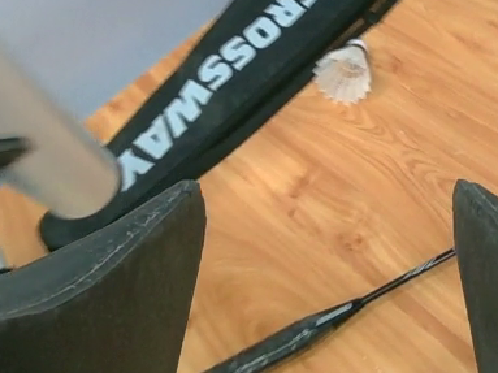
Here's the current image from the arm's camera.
Operator: Could a parallel gripper set to 1 inch close around the shuttlecock? (yes/no)
Robot: No.
Operator: Tell me how far into the scene the shuttlecock sits, measured from the camera. Give it in inches. No need to be exact.
Robot: ~25 inches.
